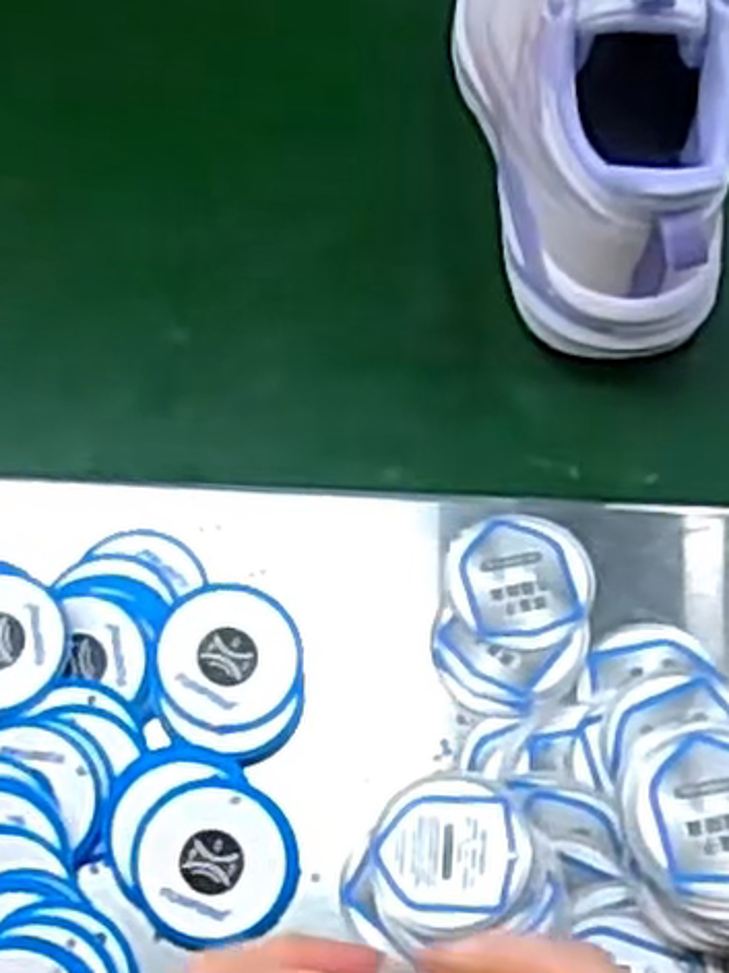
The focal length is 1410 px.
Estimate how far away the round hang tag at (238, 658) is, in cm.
45.9
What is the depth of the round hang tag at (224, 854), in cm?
43.5
